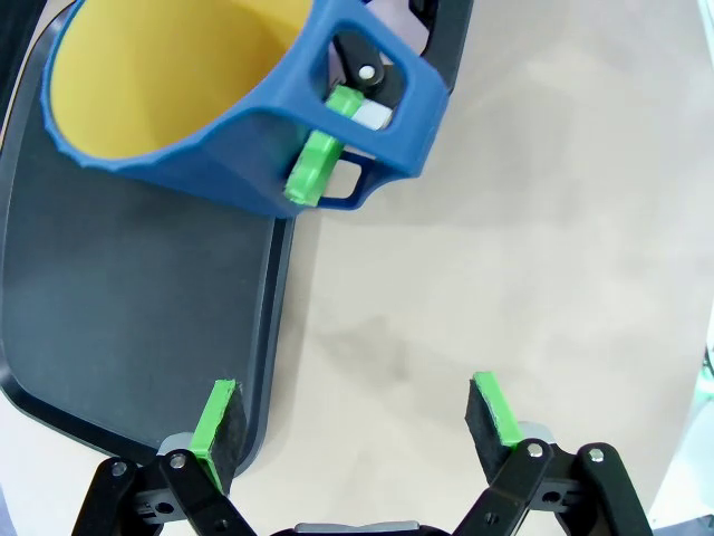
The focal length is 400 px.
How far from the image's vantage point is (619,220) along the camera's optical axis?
217 millimetres

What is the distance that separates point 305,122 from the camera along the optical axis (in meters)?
0.077

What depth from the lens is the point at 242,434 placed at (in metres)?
0.138

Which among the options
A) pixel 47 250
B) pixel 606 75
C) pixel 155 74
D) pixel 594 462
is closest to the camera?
pixel 594 462

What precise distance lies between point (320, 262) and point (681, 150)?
265 mm

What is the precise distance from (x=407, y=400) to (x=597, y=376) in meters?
0.124

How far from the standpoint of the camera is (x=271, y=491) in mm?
236

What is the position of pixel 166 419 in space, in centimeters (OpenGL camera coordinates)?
(-12.4, -9.4, -23.4)

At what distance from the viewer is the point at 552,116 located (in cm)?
21.8

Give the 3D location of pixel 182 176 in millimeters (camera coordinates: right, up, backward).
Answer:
(-42, 24, -91)

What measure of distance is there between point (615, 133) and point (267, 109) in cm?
24.2

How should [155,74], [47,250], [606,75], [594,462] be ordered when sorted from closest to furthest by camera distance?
[594,462], [155,74], [606,75], [47,250]

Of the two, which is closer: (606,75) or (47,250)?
(606,75)

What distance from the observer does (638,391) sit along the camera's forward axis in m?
0.220

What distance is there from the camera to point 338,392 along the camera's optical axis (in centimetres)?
23.1

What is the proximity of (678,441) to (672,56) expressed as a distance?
296 mm

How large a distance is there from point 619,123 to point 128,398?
376mm

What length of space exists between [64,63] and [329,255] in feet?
0.555

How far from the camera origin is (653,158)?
214mm

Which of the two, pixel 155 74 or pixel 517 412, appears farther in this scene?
pixel 517 412

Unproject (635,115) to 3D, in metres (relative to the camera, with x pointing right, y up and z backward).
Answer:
(0.189, 0.108, -0.213)

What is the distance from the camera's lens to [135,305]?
233mm
